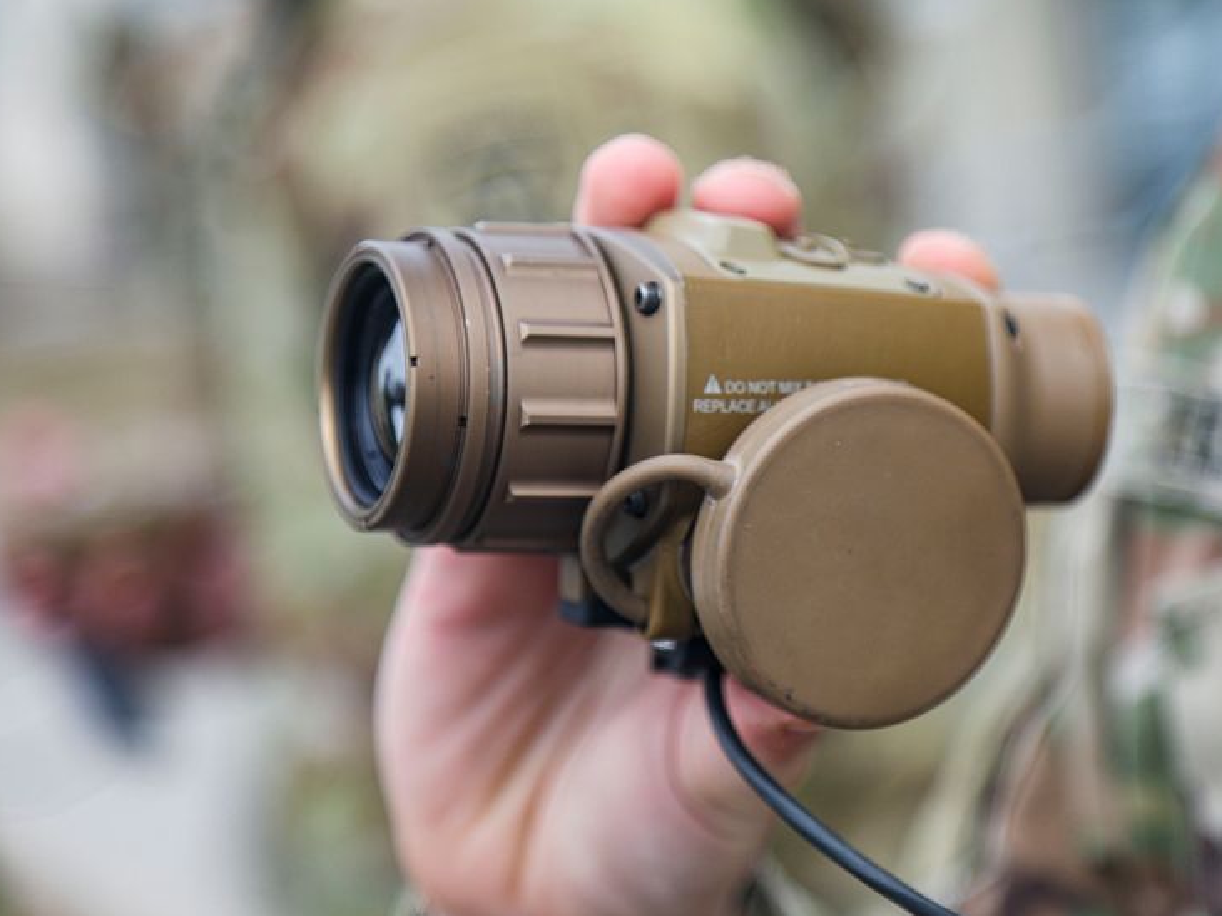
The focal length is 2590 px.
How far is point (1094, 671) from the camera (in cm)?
58.8
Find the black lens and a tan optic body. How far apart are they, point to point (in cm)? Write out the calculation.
Black lens: at (370, 385), depth ≈ 44.1 cm
Tan optic body: at (674, 380), depth ≈ 42.4 cm
Offset in the image plane ≈ 5.3 cm
Depth offset = 44.1 - 42.4 = 1.7 cm
Straight-line distance = √(offset in the image plane² + depth offset²) = √(5.3² + 1.7²) = 5.6 cm
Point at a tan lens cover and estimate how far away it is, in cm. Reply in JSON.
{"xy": [858, 554], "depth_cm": 42.6}
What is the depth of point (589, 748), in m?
0.496
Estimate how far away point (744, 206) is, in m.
0.455
